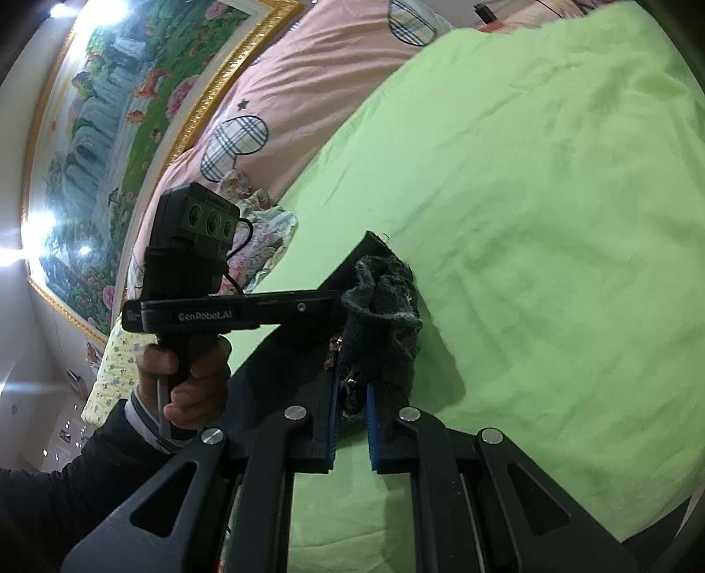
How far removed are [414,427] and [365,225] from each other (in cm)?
24.0

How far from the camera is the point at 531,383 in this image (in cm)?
7.6

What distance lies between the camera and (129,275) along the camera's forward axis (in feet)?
2.572

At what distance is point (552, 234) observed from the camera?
0.095 meters

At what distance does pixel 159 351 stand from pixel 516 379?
222 millimetres

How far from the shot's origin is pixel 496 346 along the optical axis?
0.098 metres

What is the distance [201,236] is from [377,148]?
319 mm

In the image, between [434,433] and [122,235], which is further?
[122,235]

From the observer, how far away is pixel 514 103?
159 mm

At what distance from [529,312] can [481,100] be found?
24.9 centimetres

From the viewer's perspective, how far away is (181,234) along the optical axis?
0.165m

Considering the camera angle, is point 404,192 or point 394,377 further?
point 404,192

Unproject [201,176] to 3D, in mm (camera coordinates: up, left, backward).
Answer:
(305, 397, -599)

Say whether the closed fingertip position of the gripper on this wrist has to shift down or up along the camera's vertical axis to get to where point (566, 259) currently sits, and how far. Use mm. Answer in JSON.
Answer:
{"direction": "up", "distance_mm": 49}

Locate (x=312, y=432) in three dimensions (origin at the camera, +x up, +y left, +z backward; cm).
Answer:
(-4.4, 1.2, -7.4)

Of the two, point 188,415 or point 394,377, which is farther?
point 188,415

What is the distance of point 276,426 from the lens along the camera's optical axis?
0.072 meters

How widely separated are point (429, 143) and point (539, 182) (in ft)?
0.583

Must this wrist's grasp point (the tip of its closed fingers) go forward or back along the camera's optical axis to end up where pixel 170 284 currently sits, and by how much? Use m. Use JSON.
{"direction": "forward", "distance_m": 0.038}

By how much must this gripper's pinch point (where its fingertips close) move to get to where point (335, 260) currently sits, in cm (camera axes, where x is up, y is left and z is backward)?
(7.0, 1.8, -17.5)

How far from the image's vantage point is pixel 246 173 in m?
0.612

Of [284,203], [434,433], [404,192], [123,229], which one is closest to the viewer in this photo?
[434,433]

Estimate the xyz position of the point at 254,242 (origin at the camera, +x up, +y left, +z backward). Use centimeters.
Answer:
(11.0, 21.9, -58.9)

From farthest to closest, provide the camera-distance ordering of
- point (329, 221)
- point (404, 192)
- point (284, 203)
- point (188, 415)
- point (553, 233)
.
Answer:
point (284, 203) → point (329, 221) → point (404, 192) → point (188, 415) → point (553, 233)

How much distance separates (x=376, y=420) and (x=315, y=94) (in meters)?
0.690

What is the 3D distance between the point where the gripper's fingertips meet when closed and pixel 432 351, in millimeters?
40

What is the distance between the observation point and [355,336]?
10.4cm
